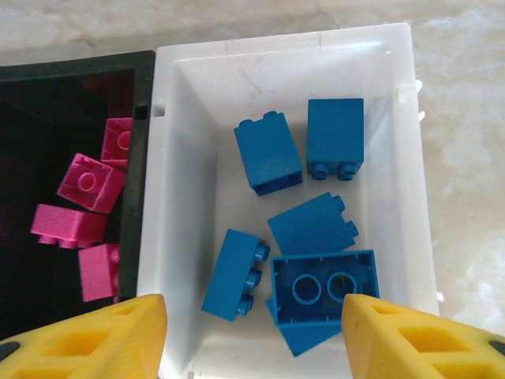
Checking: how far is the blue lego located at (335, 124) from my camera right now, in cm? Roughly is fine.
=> Maybe 18 cm.
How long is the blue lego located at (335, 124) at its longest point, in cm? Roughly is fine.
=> Best guess, 5 cm.
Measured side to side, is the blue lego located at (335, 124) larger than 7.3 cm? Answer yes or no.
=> no
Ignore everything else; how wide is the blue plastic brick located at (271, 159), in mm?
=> Maybe 32 mm.
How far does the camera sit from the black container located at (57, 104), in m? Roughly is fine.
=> About 0.20 m from the camera.
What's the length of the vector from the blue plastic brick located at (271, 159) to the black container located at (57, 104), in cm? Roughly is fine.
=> Roughly 14 cm in a straight line.
